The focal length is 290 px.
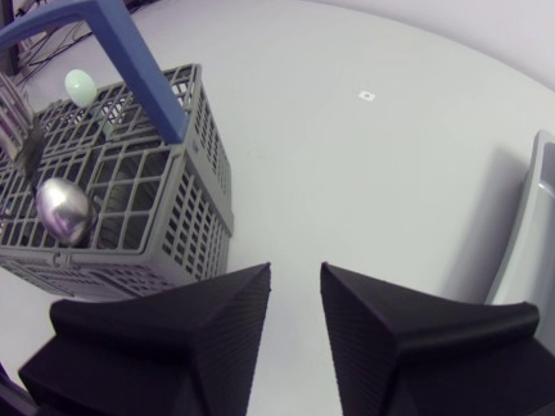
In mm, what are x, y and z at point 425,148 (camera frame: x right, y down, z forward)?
(155, -62, 274)

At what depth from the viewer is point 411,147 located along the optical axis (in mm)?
276

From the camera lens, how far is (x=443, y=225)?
228 millimetres

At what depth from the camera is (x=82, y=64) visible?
52.7 cm

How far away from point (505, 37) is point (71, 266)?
63.0 centimetres

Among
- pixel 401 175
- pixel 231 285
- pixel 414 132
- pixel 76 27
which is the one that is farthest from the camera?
pixel 76 27

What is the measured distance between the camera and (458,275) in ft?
0.666

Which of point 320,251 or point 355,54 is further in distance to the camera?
point 355,54

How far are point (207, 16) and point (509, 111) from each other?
610mm

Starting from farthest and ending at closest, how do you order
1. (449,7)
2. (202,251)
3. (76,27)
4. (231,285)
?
1. (76,27)
2. (449,7)
3. (202,251)
4. (231,285)

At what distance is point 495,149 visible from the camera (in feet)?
0.857

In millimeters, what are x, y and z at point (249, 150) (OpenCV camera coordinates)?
(-29, -59, 299)

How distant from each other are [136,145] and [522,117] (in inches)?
17.50

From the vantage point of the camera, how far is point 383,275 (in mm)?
215

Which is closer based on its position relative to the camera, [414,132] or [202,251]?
[202,251]

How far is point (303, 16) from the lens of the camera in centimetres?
46.9

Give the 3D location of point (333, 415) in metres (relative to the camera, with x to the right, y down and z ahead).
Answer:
(0.036, 0.148, 0.166)

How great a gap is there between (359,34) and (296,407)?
509 mm

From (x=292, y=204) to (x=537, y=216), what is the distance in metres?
0.256

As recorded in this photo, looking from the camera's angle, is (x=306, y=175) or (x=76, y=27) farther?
(x=76, y=27)

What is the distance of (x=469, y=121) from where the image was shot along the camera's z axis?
287 millimetres

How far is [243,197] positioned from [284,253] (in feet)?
0.227

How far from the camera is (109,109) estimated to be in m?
0.175
